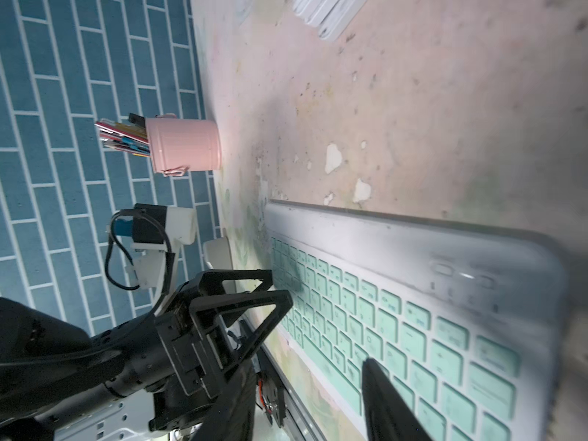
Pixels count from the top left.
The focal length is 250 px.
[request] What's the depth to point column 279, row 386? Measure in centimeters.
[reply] 32.4
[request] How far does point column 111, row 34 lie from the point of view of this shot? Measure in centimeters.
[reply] 52.9
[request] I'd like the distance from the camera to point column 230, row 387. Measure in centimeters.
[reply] 7.8
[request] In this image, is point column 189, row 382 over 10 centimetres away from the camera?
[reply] yes
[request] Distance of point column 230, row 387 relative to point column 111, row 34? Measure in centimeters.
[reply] 69.8
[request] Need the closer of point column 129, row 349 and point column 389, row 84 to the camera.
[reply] point column 389, row 84
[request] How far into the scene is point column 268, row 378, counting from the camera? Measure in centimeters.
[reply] 34.5
